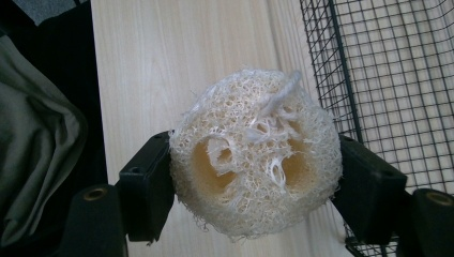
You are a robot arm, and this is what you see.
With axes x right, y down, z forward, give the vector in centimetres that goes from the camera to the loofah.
(0.9, 1.1, 6.9)

